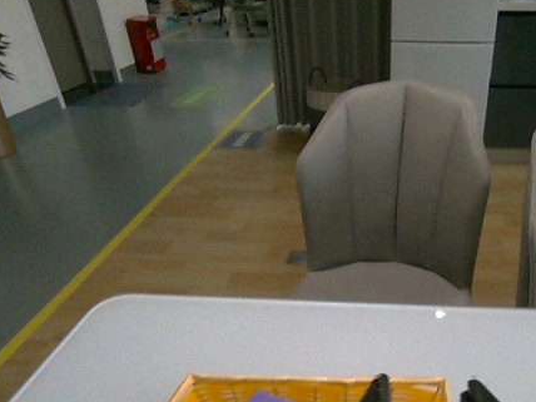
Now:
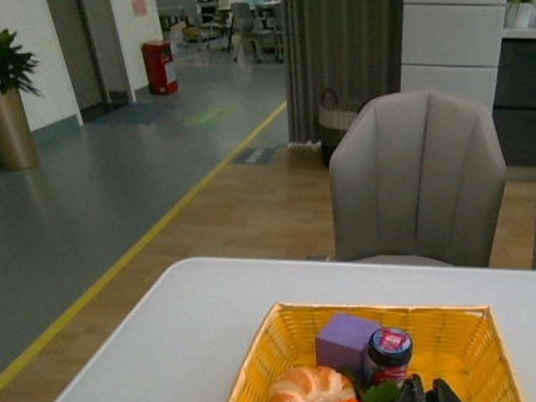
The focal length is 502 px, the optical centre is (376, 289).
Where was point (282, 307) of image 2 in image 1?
[196, 379]
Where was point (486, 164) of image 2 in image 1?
[468, 167]
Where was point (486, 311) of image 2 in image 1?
[441, 385]
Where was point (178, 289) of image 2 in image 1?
[99, 337]
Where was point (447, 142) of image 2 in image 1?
[426, 141]
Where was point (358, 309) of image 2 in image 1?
[287, 383]
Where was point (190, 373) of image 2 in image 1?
out of view
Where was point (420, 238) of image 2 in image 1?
[399, 245]
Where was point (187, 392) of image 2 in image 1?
out of view
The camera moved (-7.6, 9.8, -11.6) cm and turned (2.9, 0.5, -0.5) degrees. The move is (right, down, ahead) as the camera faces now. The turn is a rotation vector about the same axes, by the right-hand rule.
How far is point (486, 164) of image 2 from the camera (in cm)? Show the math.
Same point in image 1: (468, 167)
Lens distortion: small
With the camera's turn undone = (468, 167) rotated by (-2.9, -0.5, 0.5) degrees = (463, 195)
Parallax in y = 195 - 164 = 31 px
Pixels from centre = 195 - 289 = -94 px
Depth = (focal length * move down - pixels from centre * move ahead) / parallax = (502 * 9.8 - (-94) * (-11.6)) / 31 = (4919.6 - 1090.4) / 31 = 3829.2 / 31 = 123.5 cm
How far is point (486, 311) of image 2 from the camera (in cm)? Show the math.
Same point in image 1: (441, 385)
Lens distortion: small
With the camera's turn undone = (441, 385) rotated by (-2.9, -0.5, 0.5) degrees = (436, 412)
Parallax in y = 412 - 311 = 101 px
Pixels from centre = 412 - 289 = 123 px
Depth = (focal length * move down - pixels from centre * move ahead) / parallax = (502 * 9.8 - 123 * (-11.6)) / 101 = (4919.6 - (-1426.8)) / 101 = 6346.4 / 101 = 62.8 cm
